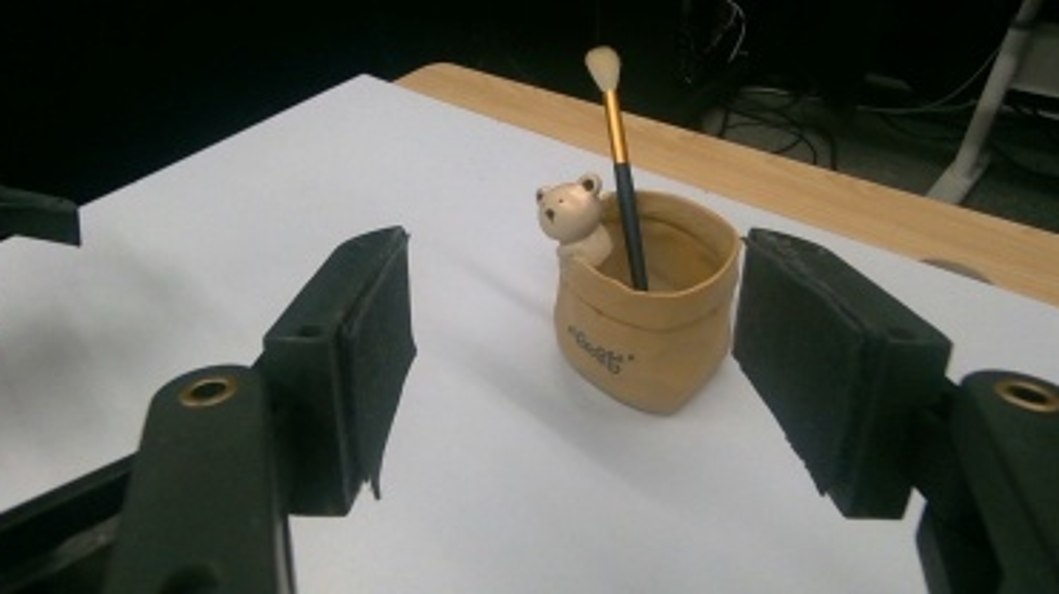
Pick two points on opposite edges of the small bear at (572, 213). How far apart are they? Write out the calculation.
Real span: about 3.0 cm
Opposite edges: (567, 184), (579, 254)
Span in pixels = sqrt((579 - 567)^2 + (254 - 184)^2) = 71 px
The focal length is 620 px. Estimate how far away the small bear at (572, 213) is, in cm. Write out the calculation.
Distance from the camera = focal length * real span / span in pixels = 620 * 3.0 / 71 = 26.2 cm
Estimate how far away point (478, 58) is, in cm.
167.7
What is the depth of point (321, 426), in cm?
7.2
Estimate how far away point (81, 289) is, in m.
0.414
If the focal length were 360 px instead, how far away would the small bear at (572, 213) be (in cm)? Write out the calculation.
Distance from the camera = focal length * real span / span in pixels = 360 * 3.0 / 71 = 15.2 cm
